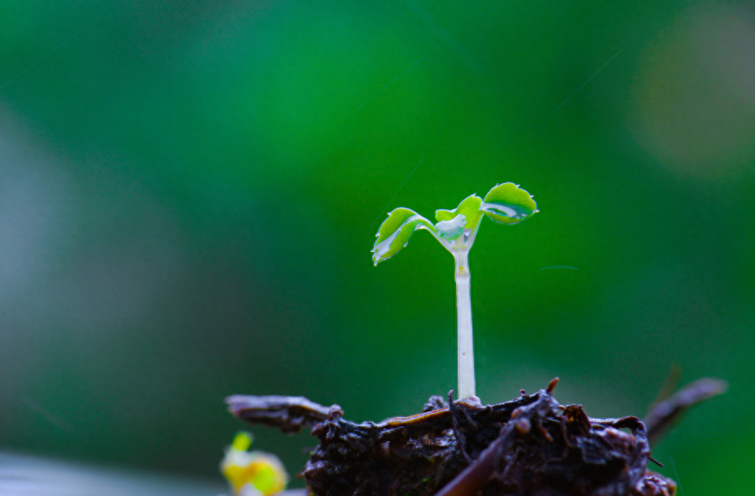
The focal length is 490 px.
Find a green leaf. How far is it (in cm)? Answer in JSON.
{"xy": [398, 232], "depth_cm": 6.0}
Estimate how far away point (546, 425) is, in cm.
4.7
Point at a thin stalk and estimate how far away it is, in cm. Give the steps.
Location: (464, 326)
Opposite edges: (461, 250), (467, 397)
Size in the image = √((467 − 461)² + (397 − 250)²) = 147 px
Actual size ≈ 1.8 cm
Depth = focal length × actual size ÷ size in the image = 490 × 1.8 ÷ 147 = 6.0 cm
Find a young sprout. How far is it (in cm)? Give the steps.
Location: (459, 246)
Opposite edges: (459, 397), (464, 199)
Size in the image = √((464 − 459)² + (397 − 199)²) = 198 px
Actual size ≈ 2.4 cm
Depth = focal length × actual size ÷ size in the image = 490 × 2.4 ÷ 198 = 5.9 cm
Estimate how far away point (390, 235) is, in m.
0.062
